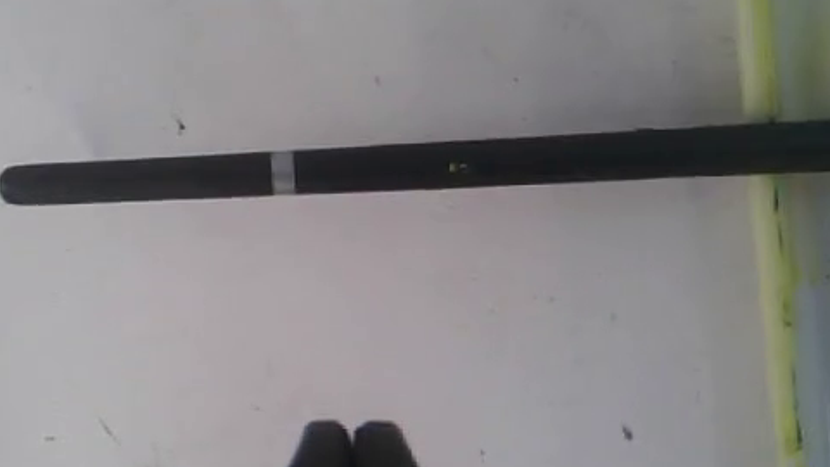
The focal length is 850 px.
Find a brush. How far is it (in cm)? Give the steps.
Position in the image: (446, 165)
Edges: (446, 142), (449, 188)
Apparent size = √((449 − 446)² + (188 − 142)²) = 46 px
Actual size ≈ 1.0 cm
Depth = focal length × actual size / apparent size = 850 × 1.0 / 46 = 18.5 cm
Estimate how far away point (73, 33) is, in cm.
19.4
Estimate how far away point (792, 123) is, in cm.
20.1
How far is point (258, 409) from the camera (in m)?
0.23
